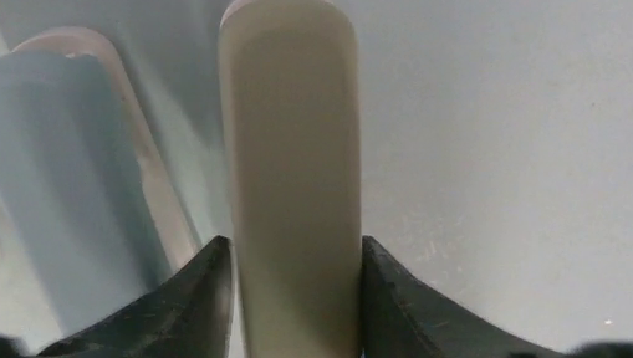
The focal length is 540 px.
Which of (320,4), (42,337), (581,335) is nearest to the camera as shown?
(320,4)

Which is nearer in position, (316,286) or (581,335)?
(316,286)

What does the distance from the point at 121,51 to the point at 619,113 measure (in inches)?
5.89

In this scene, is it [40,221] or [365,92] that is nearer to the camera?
[40,221]

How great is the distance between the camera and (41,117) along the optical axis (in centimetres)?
11.2

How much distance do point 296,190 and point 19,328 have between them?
13.7cm

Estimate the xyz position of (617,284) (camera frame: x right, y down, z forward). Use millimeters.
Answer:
(113, 40, 205)

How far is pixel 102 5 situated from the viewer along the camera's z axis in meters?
0.137

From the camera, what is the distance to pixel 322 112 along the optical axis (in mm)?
110

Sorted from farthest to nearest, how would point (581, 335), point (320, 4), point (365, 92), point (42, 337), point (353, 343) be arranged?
point (581, 335) > point (42, 337) > point (365, 92) > point (353, 343) > point (320, 4)

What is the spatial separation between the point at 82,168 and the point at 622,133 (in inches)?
6.26

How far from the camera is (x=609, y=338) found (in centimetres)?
21.8

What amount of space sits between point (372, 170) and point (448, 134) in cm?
2.6

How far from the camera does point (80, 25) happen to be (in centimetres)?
13.9

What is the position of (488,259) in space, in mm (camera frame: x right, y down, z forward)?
(61, 29, 193)

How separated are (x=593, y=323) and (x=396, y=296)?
0.511ft

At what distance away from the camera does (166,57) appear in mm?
145

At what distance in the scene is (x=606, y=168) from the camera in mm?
178

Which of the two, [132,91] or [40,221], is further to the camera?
[132,91]

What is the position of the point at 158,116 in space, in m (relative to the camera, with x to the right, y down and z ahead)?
(-0.046, -0.018, 0.154)

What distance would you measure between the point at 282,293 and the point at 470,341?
0.179 feet

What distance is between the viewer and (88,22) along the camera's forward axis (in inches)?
5.47

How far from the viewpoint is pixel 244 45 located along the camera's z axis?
4.12 inches
